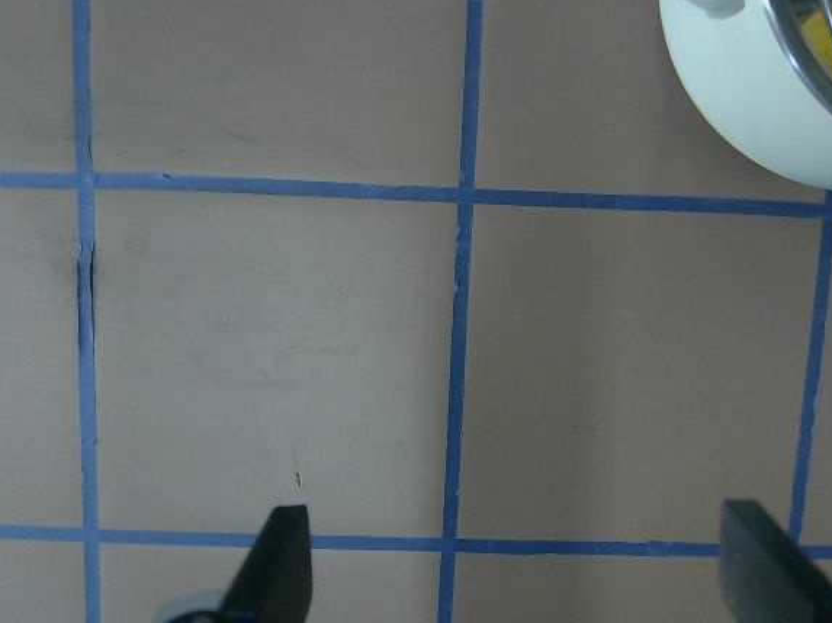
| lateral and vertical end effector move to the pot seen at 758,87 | Right: 137mm and up: 132mm. |
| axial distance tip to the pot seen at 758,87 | 187mm. |
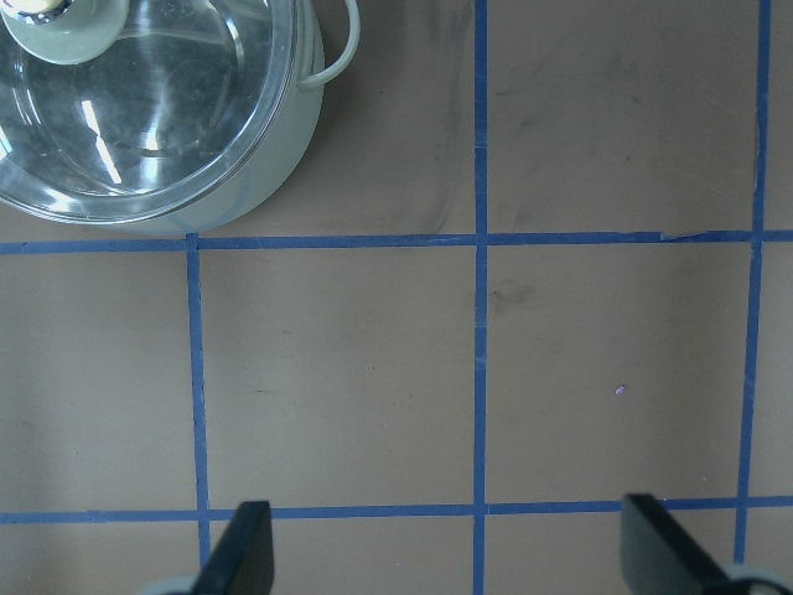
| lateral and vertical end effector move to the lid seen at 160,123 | Left: 181mm and up: 158mm. |
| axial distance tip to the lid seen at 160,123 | 258mm. |
